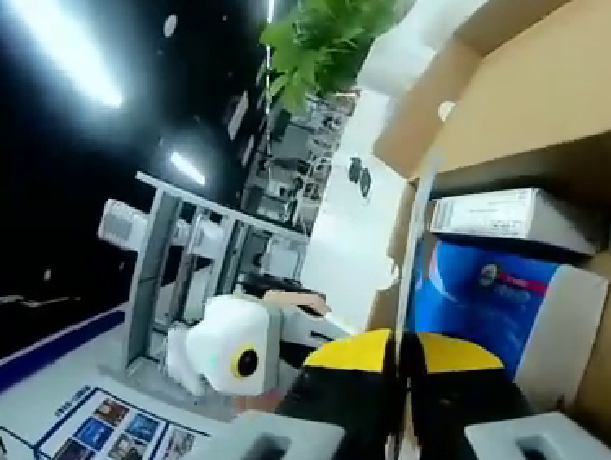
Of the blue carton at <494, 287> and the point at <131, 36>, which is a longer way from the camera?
the point at <131, 36>

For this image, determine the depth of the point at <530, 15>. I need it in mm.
approx. 189 mm

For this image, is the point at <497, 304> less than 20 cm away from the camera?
yes

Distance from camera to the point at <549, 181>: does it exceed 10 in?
no

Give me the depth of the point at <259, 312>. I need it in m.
approx. 0.238 m

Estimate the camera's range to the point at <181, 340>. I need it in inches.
approx. 9.4 in

